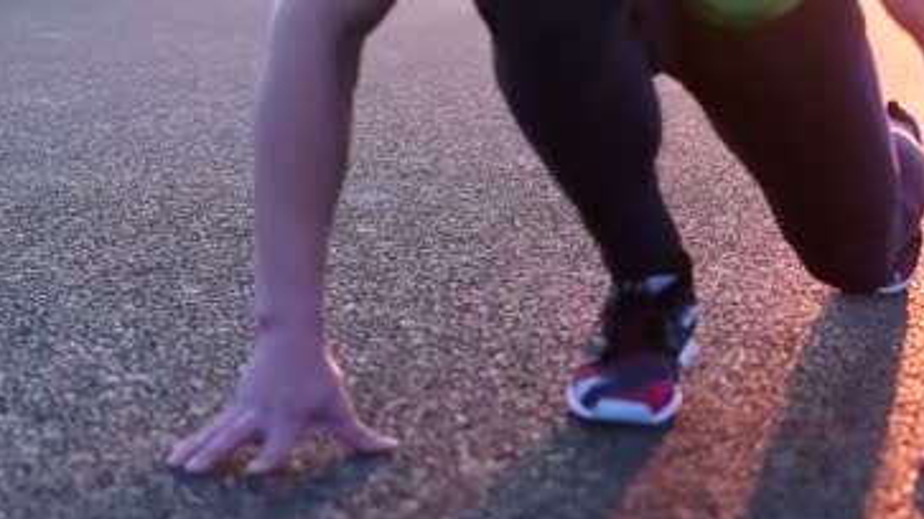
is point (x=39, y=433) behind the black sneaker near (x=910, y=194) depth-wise no
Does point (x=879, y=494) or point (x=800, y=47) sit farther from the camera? point (x=800, y=47)
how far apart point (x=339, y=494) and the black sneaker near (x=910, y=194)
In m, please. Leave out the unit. 1.04
